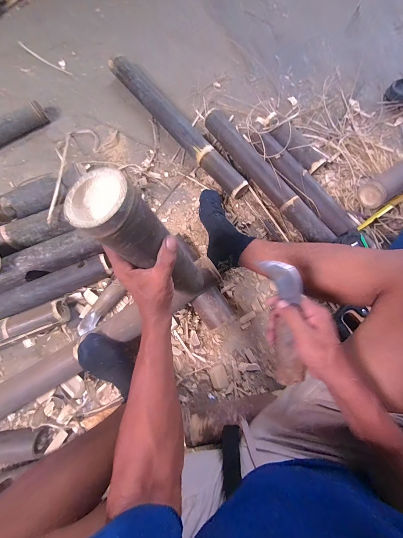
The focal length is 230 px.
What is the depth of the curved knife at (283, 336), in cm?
35.6
